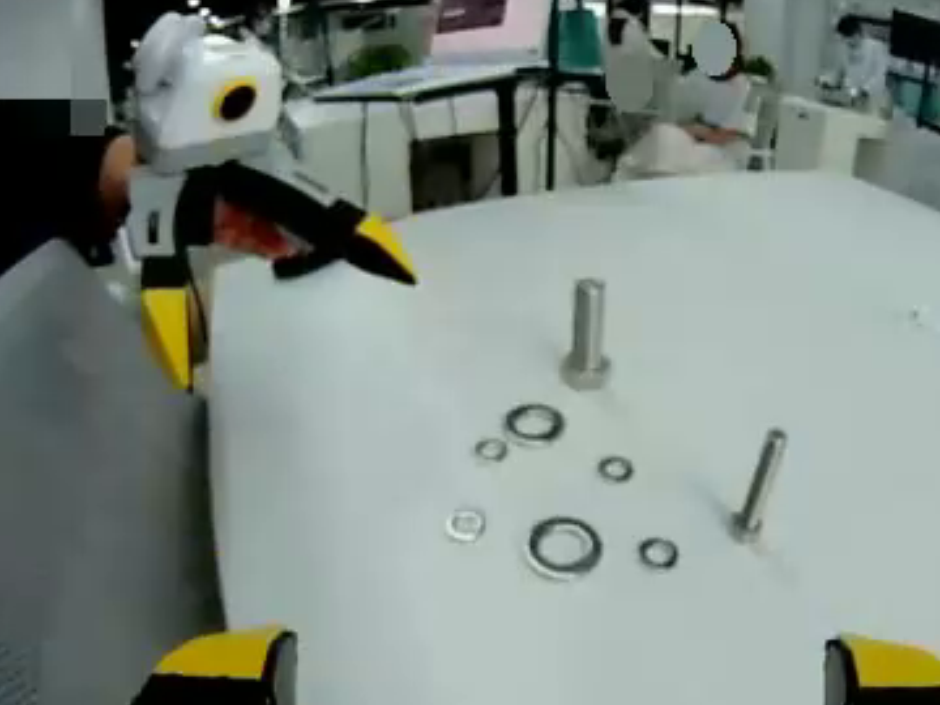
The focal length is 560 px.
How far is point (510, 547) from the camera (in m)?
0.247
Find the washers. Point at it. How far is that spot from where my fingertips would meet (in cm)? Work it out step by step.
Where the fingertips would meet: pixel (552, 654), depth ≈ 12.5 cm
Washers: pixel (567, 541), depth ≈ 25.0 cm
Forward = object depth - fingertip depth = 25.0 - 12.5 = 12.5 cm
Right of the fingertips ≈ 1.1 cm
Down from the fingertips ≈ 0.3 cm
Straight-line distance = sqrt(forward^2 + right^2 + down^2) = sqrt(12.5^2 + 1.1^2 + 0.3^2) = 12.6 cm
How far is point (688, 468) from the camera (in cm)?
28.8
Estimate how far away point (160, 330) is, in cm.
21.9
